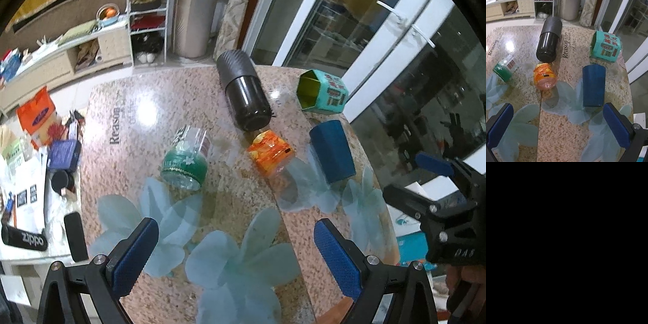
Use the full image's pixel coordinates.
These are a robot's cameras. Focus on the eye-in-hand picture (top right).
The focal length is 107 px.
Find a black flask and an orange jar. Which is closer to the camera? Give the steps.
Black flask: at (549, 43), depth: about 33.4 cm
Orange jar: at (545, 76), depth: about 28.3 cm
Compare the depths: 28.3 < 33.4
Answer: orange jar
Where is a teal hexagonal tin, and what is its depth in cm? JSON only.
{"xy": [605, 46], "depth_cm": 31.8}
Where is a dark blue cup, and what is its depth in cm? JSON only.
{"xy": [593, 86], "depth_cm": 28.4}
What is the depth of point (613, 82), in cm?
35.9
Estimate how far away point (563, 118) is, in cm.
29.7
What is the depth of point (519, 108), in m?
0.302
